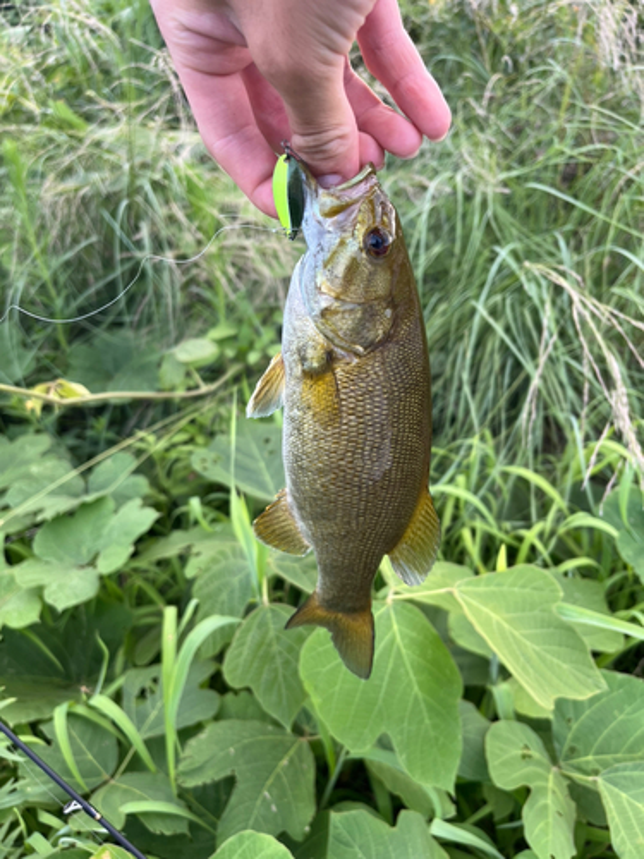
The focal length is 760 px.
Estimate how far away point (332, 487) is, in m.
0.338
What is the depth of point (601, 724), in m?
0.396
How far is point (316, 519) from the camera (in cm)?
34.7
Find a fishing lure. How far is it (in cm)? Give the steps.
Position in the image: (289, 191)
Edges: (285, 141), (292, 239)
Size in pixels = √((292 - 285)² + (239 - 141)²) = 98 px
Actual size ≈ 4.2 cm
Depth = focal length × actual size / size in pixels = 760 × 4.2 / 98 = 32.6 cm
